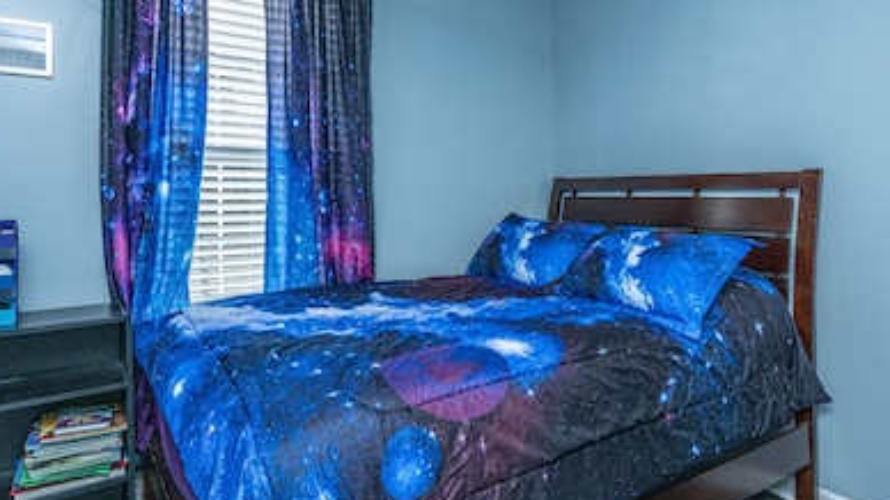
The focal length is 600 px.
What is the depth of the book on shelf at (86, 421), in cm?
212.3
